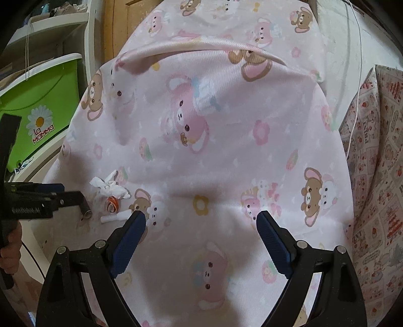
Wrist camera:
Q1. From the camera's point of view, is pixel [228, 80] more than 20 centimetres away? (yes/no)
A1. no

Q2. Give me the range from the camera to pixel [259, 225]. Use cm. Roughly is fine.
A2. approximately 10 centimetres

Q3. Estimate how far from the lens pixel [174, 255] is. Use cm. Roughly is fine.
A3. approximately 16 centimetres

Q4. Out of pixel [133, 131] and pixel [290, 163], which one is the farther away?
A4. pixel [133, 131]

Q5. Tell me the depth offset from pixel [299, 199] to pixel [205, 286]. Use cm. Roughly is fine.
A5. approximately -6 centimetres

